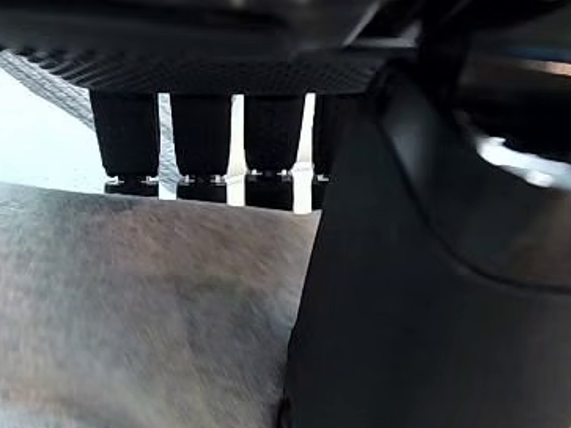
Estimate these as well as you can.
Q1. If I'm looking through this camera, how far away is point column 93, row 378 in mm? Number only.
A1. 84

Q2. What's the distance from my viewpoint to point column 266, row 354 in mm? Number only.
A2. 88

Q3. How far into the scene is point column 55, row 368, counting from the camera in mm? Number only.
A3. 83

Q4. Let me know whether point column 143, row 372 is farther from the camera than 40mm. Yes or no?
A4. yes

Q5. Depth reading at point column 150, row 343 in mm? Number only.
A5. 87

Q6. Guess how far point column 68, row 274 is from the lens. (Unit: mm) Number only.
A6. 87

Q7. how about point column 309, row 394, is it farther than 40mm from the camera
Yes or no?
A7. yes

